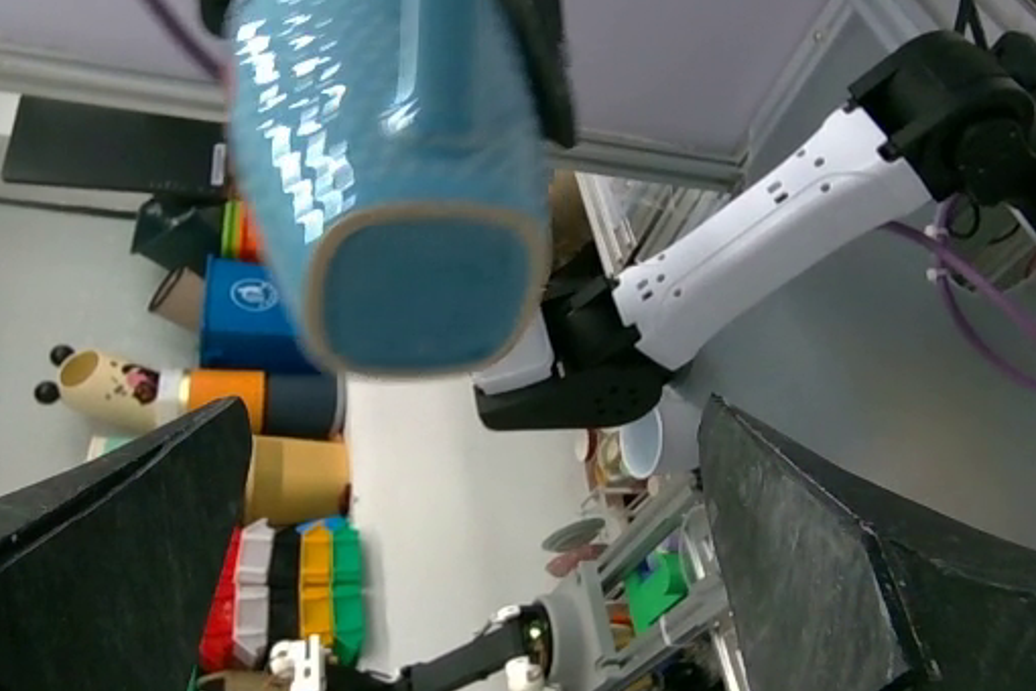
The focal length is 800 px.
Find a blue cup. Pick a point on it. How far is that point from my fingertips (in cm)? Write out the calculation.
Where the fingertips would meet: pixel (470, 418), depth ≈ 14.9 cm
Blue cup: pixel (391, 159), depth ≈ 15.1 cm
Forward = object depth − fingertip depth = 15.1 − 14.9 = 0.2 cm
Right of the fingertips ≈ -1.5 cm
Down from the fingertips ≈ -4.9 cm
Distance = √(forward² + right² + down²) = √(0.2² + (-1.5)² + (-4.9)²) = 5.1 cm
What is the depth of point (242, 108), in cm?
18.1
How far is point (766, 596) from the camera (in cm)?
11.1
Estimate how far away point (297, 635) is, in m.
2.02
